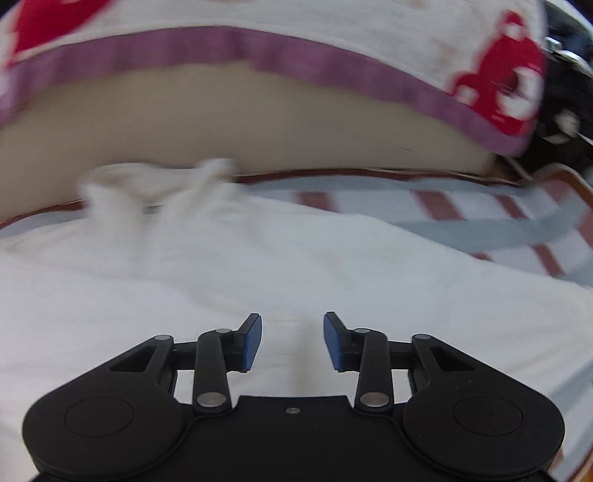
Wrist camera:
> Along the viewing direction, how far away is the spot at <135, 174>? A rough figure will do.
Somewhere near 11 inches.
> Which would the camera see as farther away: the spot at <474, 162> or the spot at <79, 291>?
The spot at <474, 162> is further.
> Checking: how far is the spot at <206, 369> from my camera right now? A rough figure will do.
3 inches from the camera.
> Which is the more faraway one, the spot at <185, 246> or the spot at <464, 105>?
Looks like the spot at <464, 105>.
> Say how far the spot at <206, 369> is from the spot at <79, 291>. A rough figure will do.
Roughly 9 inches in a straight line.
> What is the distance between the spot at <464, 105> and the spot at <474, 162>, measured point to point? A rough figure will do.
Roughly 6 inches.
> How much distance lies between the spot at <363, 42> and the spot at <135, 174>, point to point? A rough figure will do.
I'd say 12 inches.
